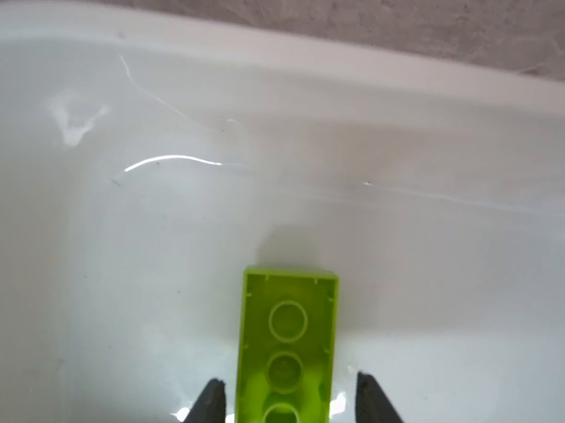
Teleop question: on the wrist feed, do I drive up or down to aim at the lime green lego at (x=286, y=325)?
Up.
